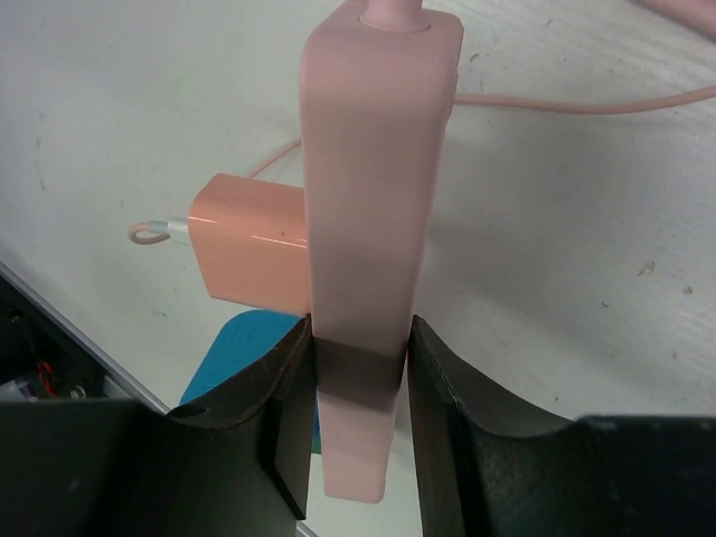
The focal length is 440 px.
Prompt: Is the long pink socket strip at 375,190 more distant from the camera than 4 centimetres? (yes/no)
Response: Yes

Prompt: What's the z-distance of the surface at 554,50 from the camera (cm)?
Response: In camera coordinates, the surface at 554,50 has a depth of 15.1 centimetres.

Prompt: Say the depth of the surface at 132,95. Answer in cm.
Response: The distance between the lens and the surface at 132,95 is 25.7 centimetres.

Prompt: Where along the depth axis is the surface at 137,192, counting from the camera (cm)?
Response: The surface at 137,192 appears at a camera distance of 28.3 centimetres.

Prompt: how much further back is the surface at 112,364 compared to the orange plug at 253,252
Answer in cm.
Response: The depth gap between the orange plug at 253,252 and the farther surface at 112,364 is 23.9 centimetres.

